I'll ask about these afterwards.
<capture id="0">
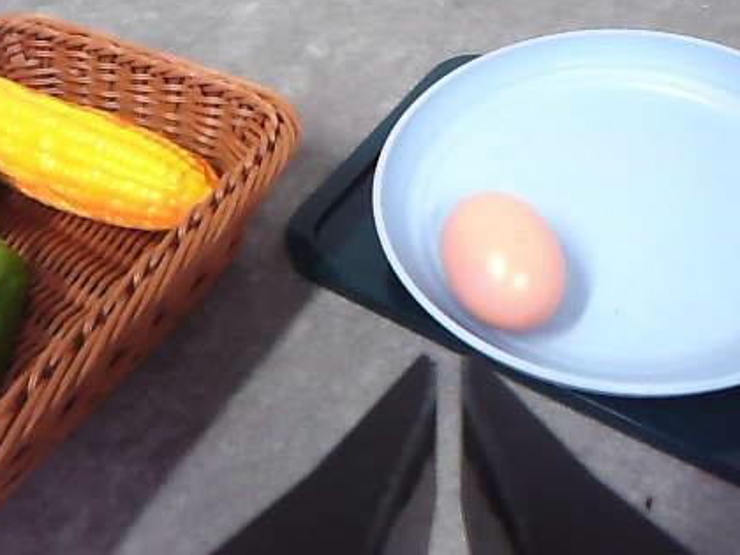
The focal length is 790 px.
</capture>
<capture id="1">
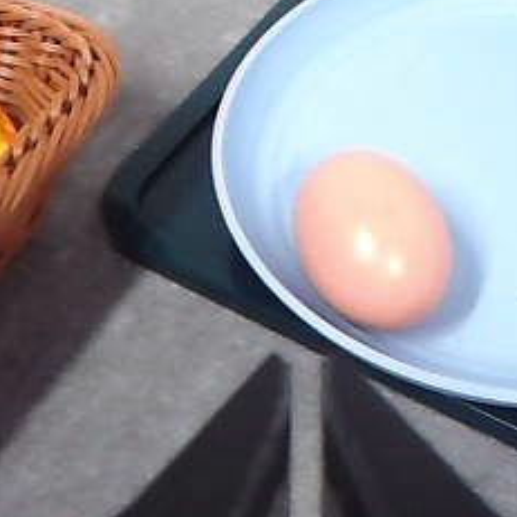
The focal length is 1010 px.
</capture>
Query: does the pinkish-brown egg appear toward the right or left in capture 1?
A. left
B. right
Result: B
